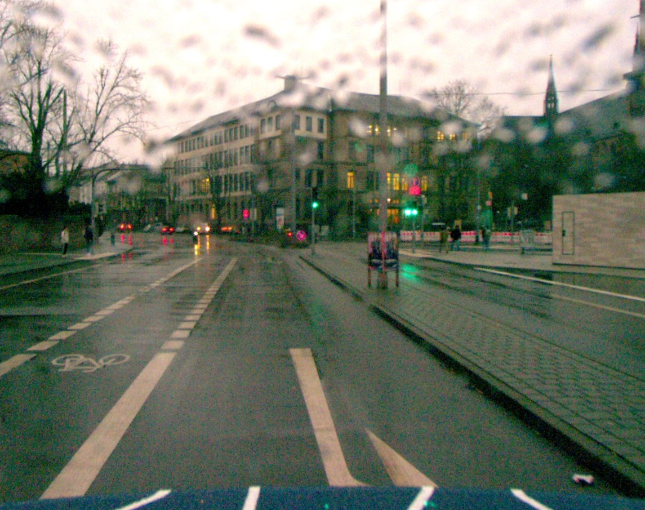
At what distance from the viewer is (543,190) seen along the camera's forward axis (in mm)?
73694

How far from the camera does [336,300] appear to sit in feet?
37.8

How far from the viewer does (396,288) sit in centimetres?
1196

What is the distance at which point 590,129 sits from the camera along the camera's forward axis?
7072 cm

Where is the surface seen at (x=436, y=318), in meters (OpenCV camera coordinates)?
(1.74, 1.00, 8.66)

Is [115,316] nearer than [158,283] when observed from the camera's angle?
Yes

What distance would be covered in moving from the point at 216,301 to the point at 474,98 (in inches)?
2546

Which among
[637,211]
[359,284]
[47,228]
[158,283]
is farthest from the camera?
[47,228]

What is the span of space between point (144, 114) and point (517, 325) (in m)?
31.0

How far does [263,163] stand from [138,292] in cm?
5927

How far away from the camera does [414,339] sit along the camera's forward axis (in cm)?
714

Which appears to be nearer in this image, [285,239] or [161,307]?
[161,307]

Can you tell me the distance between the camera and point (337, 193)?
74.1 meters

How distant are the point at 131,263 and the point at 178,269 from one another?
17.9ft

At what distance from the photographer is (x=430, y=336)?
7.33 metres

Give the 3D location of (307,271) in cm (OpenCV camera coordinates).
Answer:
(-71, 58, 1847)

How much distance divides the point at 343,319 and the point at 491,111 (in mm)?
64492

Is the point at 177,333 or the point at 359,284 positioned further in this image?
the point at 359,284

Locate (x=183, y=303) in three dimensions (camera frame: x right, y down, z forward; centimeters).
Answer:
(-318, 107, 1115)

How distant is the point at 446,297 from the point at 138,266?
14338mm

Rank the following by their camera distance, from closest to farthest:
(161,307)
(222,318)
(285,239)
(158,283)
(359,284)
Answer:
(222,318), (161,307), (359,284), (158,283), (285,239)

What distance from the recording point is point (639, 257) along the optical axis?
19853 mm

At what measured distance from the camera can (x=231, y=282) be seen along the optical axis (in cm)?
1534
